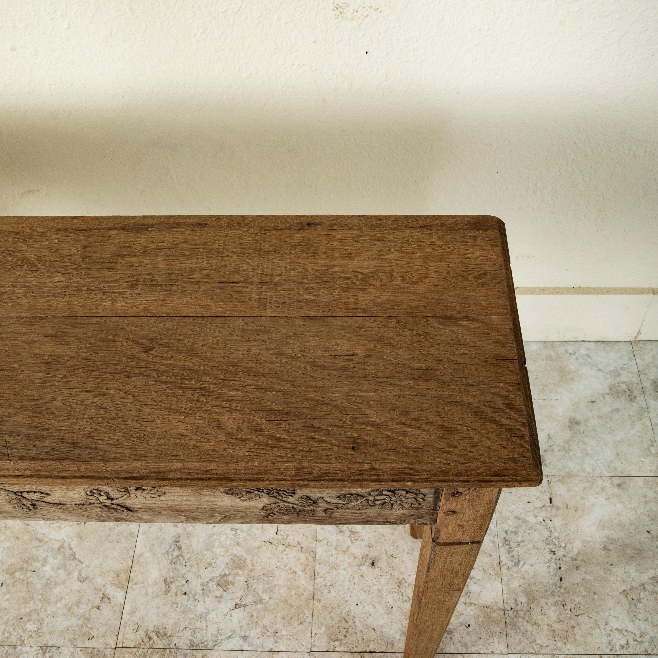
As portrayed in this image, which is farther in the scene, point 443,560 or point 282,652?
point 282,652

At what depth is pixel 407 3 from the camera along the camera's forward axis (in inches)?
39.4

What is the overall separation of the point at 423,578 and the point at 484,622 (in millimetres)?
522

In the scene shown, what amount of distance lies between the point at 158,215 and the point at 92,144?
1.00 ft

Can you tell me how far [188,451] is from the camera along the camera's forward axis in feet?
2.48

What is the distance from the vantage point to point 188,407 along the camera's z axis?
79 centimetres

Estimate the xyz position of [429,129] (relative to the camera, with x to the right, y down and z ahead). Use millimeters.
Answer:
(209, -412, 1208)

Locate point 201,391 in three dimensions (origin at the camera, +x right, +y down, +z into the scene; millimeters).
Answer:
(-175, 87, 805)

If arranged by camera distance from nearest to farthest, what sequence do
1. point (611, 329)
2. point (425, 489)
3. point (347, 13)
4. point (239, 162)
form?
1. point (425, 489)
2. point (347, 13)
3. point (239, 162)
4. point (611, 329)

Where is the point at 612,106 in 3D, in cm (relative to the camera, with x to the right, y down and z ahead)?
(56, -44, 115)

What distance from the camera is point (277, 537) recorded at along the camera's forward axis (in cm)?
149

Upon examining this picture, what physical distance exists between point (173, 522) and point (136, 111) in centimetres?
80

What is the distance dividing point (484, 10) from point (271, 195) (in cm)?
59

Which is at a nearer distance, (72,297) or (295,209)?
(72,297)

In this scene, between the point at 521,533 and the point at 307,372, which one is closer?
the point at 307,372

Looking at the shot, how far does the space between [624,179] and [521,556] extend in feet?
3.04

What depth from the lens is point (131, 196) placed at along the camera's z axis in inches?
54.1

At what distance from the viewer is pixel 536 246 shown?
151 cm

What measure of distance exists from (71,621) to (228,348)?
96 centimetres

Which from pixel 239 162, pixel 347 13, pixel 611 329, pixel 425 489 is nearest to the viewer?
pixel 425 489

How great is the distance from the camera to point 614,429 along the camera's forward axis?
1604 mm

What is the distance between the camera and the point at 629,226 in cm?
144

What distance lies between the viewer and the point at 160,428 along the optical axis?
78cm
